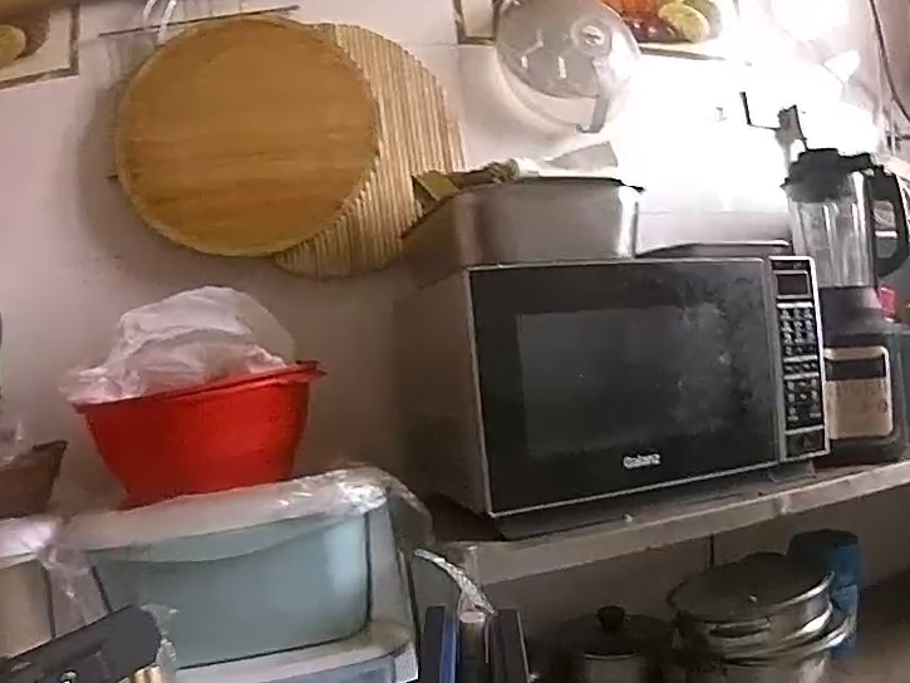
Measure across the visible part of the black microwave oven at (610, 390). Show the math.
Physical span: about 26.0 cm
Edge pixels: (604, 261), (615, 498)
Span in the image = sqrt((615 - 604)^2 + (498 - 261)^2) = 237 px
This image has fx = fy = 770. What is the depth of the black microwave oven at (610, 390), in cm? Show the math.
Distance = focal length * physical span / span in the image = 770 * 26.0 / 237 = 84.5 cm
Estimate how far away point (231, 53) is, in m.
0.986
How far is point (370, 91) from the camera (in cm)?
105.0
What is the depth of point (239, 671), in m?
0.755
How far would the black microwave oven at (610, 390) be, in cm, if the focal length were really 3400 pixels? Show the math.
Distance = focal length * physical span / span in the image = 3400 * 26.0 / 237 = 373.0 cm
